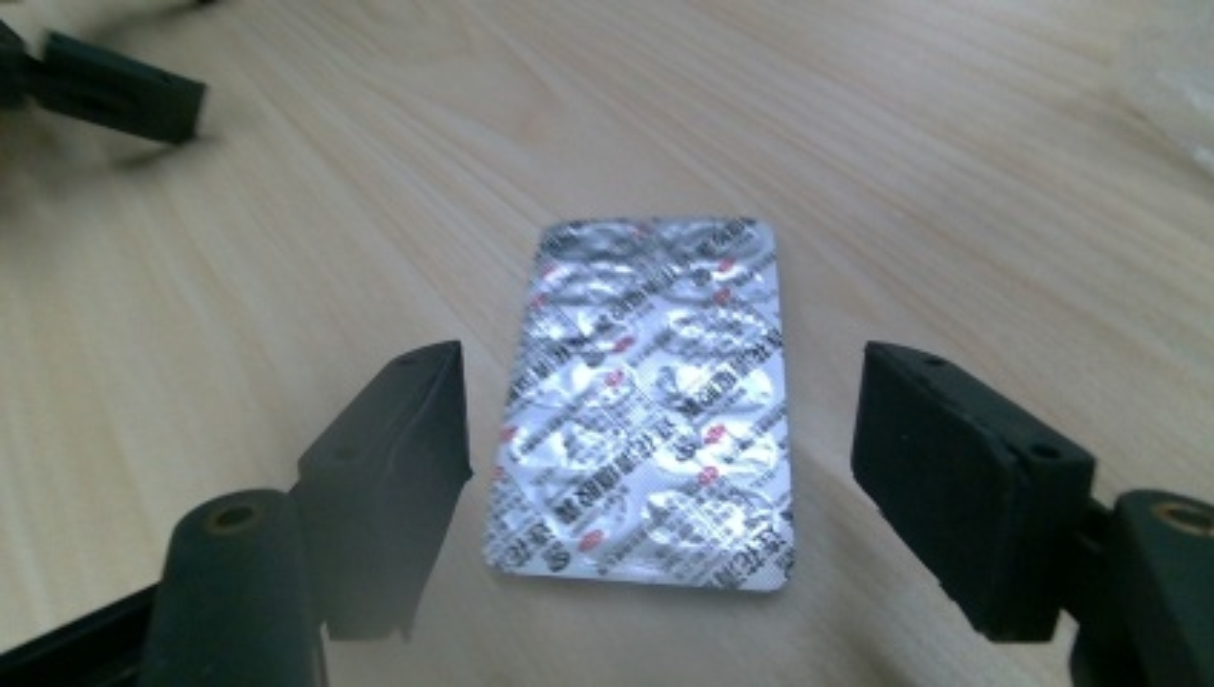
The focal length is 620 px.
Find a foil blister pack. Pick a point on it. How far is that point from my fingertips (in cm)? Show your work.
Where the fingertips would meet: pixel (655, 379), depth ≈ 11.2 cm
Foil blister pack: pixel (642, 496), depth ≈ 12.5 cm
Ahead = object depth - fingertip depth = 12.5 - 11.2 = 1.3 cm
Right of the fingertips ≈ -0.1 cm
Down from the fingertips ≈ 2.4 cm
Straight-line distance = √(ahead² + right² + down²) = √(1.3² + (-0.1)² + 2.4²) = 2.7 cm
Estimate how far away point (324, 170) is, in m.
0.203
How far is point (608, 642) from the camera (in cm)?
11.6
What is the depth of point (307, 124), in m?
0.218
